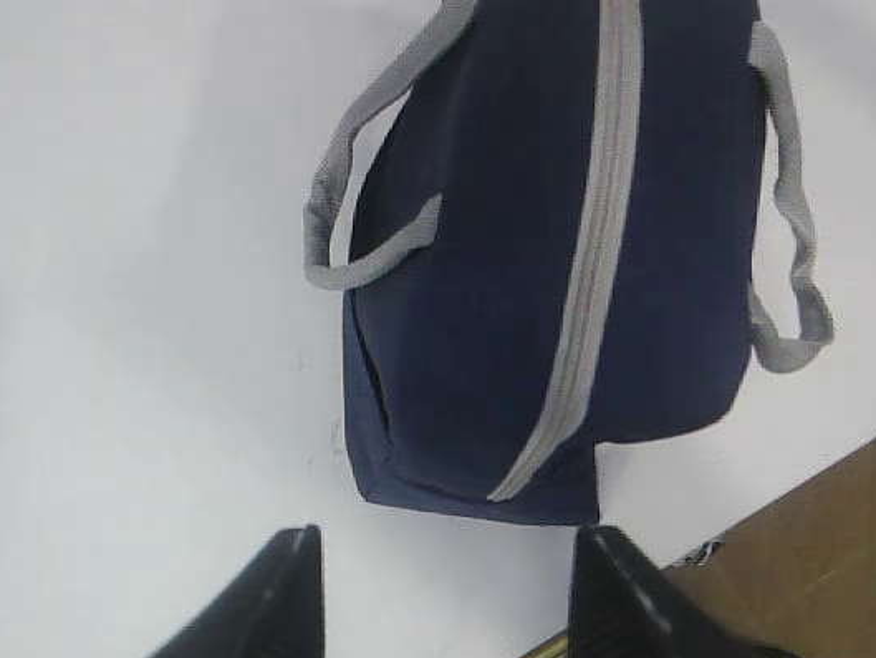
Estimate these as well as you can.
With the gripper as reference, the zipper sits to the right.
Weighing the bag at (550, 302) against the grey webbing handle at (340, 149), the one closer to the hand is the bag.
Aligning the fingers with the zipper, as seen in the wrist camera, takes a vertical move of 2.3 inches up.
